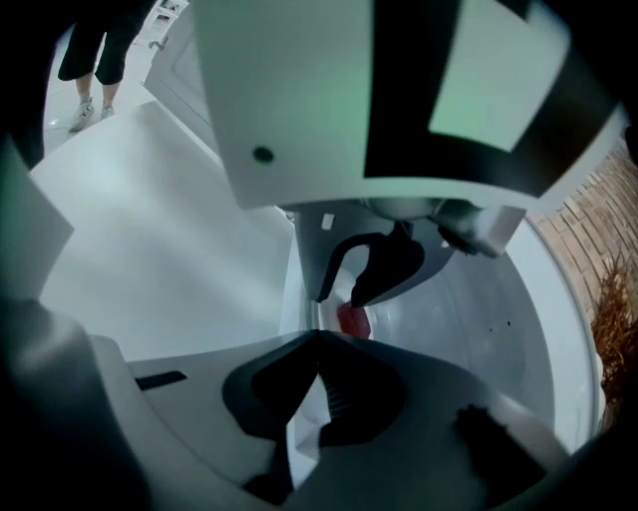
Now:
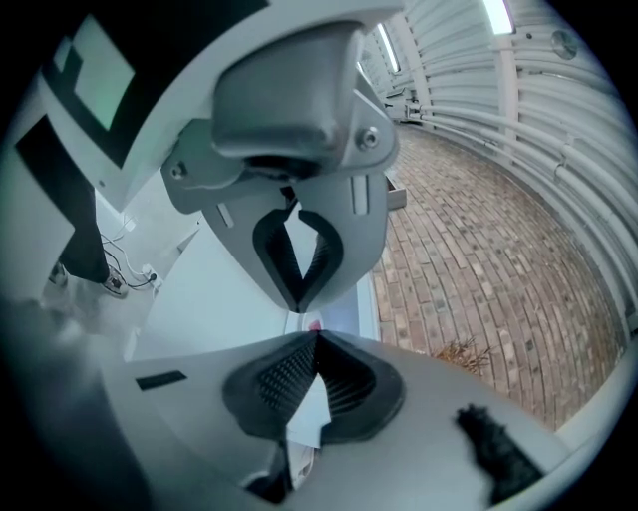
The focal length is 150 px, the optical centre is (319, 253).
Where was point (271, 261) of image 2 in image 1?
moved
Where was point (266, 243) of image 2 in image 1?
moved
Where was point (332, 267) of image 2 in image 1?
moved
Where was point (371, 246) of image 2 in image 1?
moved
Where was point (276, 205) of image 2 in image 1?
moved
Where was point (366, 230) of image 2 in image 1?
moved
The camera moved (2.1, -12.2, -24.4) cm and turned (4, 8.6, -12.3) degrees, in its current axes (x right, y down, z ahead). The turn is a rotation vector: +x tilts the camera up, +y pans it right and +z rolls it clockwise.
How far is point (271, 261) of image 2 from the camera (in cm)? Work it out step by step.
Same point in image 1: it moved, so can't triangulate
Depth by eye ~ 10.3 cm
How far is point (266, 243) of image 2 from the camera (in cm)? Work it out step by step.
Same point in image 1: it moved, so can't triangulate
Depth by eye ~ 9.8 cm
